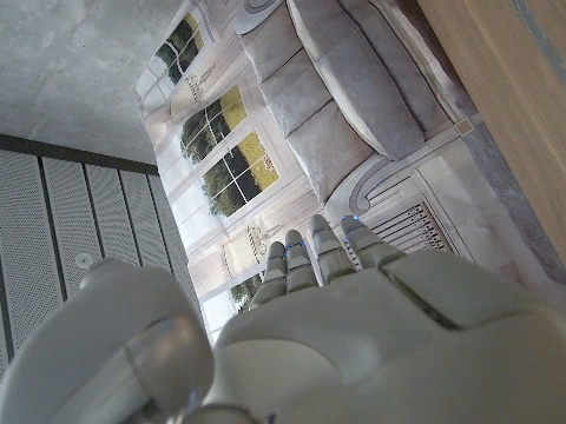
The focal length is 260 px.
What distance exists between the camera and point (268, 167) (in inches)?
28.79

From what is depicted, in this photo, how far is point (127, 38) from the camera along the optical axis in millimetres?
976

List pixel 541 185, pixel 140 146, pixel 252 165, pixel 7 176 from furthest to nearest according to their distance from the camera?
1. pixel 140 146
2. pixel 7 176
3. pixel 252 165
4. pixel 541 185

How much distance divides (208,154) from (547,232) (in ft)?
2.561

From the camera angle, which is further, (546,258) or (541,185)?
(546,258)

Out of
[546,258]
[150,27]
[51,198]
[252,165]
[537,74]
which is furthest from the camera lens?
[51,198]

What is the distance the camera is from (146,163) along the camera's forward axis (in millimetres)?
1814

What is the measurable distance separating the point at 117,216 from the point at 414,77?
1.538 metres

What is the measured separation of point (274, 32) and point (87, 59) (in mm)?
772

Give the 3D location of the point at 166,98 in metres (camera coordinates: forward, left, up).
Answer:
(0.966, 0.442, 0.394)

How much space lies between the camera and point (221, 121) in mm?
785

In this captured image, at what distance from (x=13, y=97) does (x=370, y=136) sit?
4.413ft

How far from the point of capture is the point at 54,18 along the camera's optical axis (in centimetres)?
81.3

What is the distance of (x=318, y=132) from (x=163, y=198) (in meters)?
1.472

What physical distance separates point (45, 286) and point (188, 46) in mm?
1064

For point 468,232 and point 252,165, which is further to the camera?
point 252,165

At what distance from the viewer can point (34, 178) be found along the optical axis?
1149 mm

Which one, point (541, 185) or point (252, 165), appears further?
point (252, 165)

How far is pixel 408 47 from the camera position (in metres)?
0.598

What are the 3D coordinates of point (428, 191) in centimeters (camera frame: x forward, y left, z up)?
(57.7, -29.8, 3.8)

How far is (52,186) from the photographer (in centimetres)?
120.4

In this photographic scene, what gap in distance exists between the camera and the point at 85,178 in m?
1.380

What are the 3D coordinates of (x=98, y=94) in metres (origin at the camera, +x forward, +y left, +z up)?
(1.138, 0.844, 0.491)
